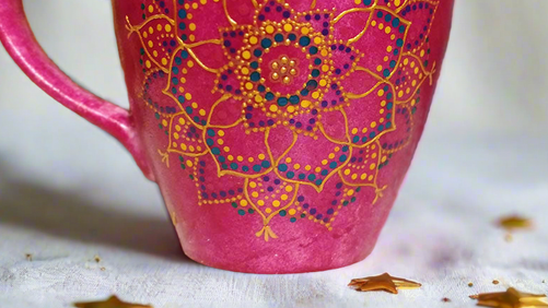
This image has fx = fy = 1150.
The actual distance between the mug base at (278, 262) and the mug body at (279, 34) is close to 6.3 cm.
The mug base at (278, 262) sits 30.0 cm from the camera.
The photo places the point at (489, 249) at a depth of 32.7 cm.
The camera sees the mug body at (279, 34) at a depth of 27.9 cm.
